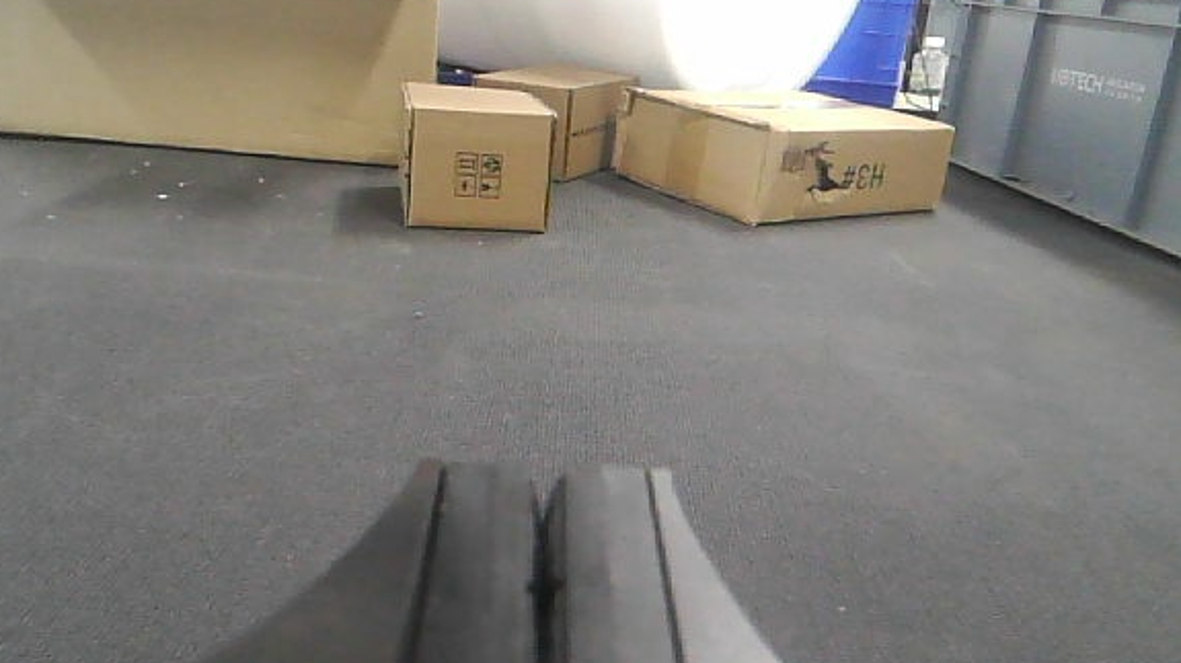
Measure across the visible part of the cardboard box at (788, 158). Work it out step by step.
Physical size: about 32.3 cm
Edges: (615, 156), (947, 161)
Size in the image = sqrt((947 - 615)^2 + (161 - 156)^2) = 332 px
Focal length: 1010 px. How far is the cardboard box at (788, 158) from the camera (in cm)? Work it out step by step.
Distance from the camera = focal length * physical size / size in the image = 1010 * 32.3 / 332 = 98.3 cm
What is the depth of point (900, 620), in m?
0.364
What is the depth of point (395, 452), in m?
0.449
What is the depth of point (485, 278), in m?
0.700
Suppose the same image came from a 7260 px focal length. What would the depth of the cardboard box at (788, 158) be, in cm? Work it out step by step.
Distance from the camera = focal length * physical size / size in the image = 7260 * 32.3 / 332 = 706.3 cm
